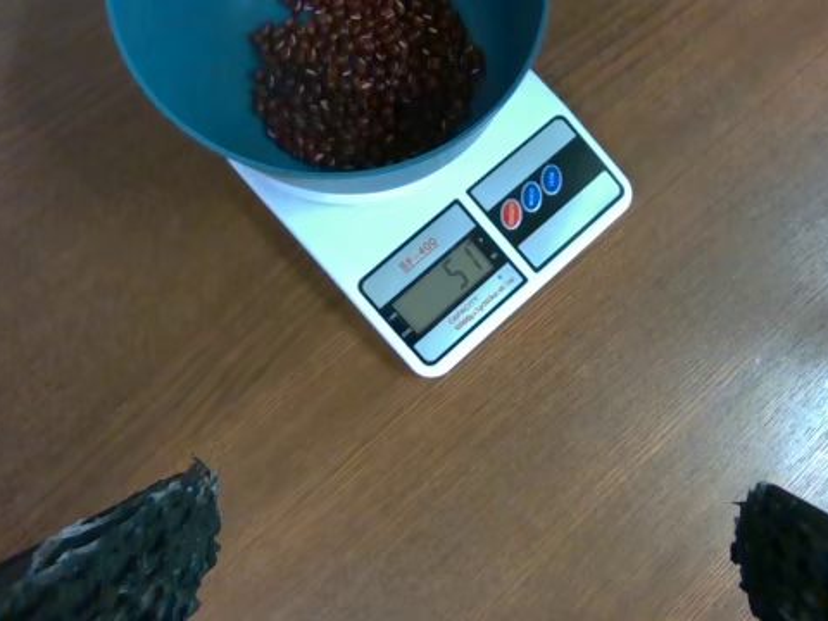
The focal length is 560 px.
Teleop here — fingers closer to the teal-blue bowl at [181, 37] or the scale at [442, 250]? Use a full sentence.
Considering the teal-blue bowl at [181, 37] and the scale at [442, 250], the one nearest the gripper tips turns out to be the scale.
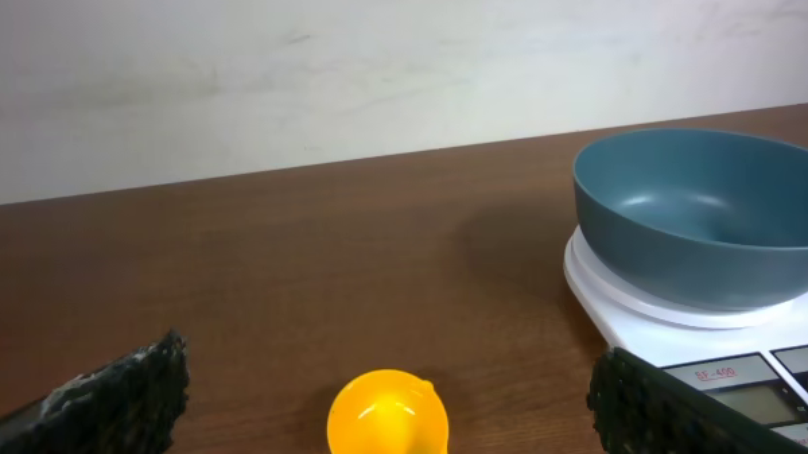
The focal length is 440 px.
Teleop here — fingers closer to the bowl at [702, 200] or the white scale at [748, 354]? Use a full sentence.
Considering the bowl at [702, 200] and the white scale at [748, 354], the one nearest the gripper tips turns out to be the white scale.
